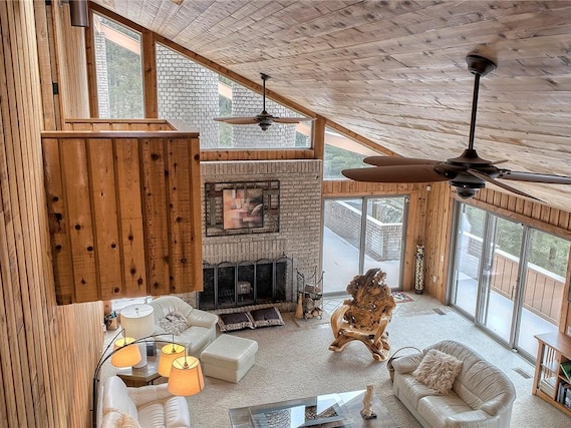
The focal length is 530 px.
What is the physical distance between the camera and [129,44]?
8.28 meters

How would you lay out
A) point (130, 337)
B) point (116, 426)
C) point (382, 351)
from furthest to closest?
point (382, 351), point (130, 337), point (116, 426)

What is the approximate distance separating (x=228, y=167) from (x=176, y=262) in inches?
211

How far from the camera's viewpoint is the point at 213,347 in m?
7.13

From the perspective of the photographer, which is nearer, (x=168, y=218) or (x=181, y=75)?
(x=168, y=218)

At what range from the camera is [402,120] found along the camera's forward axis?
568 centimetres

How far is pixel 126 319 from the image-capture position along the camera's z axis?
19.2 ft

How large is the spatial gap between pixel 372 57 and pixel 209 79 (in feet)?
17.5

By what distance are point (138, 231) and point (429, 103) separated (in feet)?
8.38

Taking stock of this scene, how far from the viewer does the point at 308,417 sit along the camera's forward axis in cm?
569

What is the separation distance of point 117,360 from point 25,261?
9.23 feet

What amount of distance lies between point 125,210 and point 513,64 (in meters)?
2.29

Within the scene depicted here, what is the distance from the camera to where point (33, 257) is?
2446mm

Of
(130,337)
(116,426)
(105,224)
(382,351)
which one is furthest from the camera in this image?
(382,351)

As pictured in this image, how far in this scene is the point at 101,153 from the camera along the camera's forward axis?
3.04 meters

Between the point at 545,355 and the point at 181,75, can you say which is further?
the point at 181,75

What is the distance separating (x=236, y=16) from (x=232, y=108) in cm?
468

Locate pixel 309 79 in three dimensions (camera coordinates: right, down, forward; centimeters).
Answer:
(26, -147, 578)

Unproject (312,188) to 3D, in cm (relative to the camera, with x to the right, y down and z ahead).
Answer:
(47, -44, 917)

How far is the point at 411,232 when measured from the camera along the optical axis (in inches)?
398

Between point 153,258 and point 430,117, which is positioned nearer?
point 153,258

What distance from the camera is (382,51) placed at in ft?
11.2

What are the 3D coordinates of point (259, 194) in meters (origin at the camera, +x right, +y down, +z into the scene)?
(-0.43, -0.32, 8.87)
